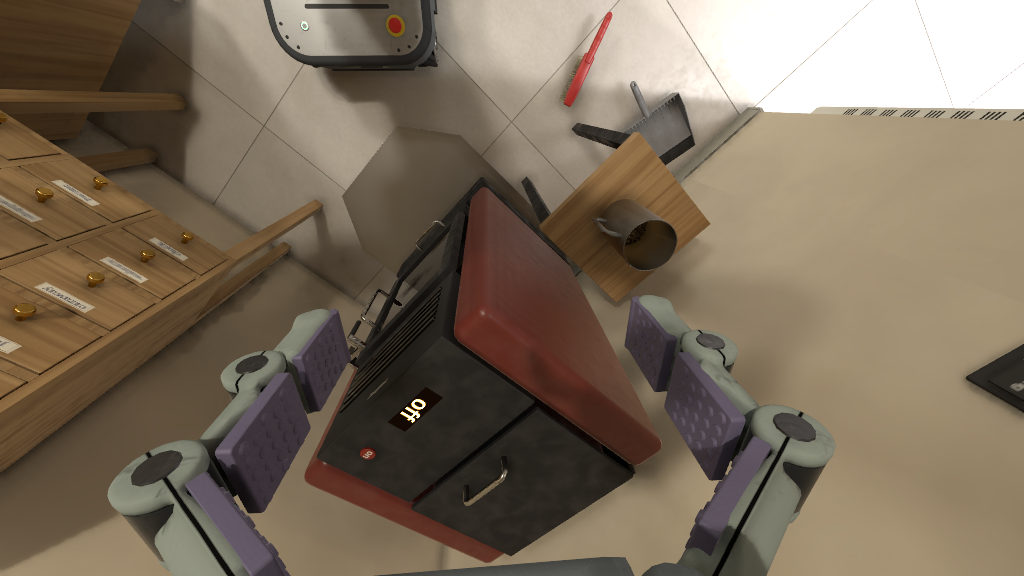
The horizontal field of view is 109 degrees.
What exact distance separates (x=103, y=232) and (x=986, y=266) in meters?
1.54

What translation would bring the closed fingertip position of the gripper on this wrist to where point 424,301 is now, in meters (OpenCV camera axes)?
(-0.173, 0.013, 0.620)

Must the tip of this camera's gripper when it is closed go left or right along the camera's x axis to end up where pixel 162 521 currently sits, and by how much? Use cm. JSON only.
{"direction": "left", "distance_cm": 5.9}

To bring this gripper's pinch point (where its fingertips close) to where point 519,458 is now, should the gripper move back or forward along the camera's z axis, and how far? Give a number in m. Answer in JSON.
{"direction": "forward", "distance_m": 0.507}

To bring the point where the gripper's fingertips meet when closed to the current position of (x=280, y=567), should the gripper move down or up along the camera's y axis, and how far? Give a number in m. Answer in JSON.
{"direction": "down", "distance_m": 0.032}

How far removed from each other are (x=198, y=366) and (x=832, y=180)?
64.62 inches

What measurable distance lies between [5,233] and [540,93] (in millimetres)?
1285

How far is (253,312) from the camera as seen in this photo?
1168 mm

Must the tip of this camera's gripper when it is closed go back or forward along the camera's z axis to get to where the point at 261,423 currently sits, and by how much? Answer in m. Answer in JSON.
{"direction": "back", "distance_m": 0.052}

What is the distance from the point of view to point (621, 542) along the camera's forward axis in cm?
71.6

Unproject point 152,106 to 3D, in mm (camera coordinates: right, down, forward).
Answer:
(-1076, -543, 1093)

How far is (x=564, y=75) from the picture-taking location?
1250mm

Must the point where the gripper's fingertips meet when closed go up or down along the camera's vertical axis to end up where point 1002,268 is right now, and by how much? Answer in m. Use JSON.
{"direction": "up", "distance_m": 0.044}

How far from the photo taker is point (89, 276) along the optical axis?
2.015 feet

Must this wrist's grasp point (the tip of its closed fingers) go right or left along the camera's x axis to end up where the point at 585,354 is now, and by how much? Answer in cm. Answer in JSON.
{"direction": "right", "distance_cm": 15.3}

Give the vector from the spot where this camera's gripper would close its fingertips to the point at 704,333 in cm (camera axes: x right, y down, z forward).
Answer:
(6.7, -0.1, -2.8)

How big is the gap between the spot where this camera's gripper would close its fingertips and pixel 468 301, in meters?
0.44

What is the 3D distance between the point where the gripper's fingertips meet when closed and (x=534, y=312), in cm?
52.7

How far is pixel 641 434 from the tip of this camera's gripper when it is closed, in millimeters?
628

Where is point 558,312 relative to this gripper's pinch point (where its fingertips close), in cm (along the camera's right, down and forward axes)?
(10.9, 3.8, 65.2)
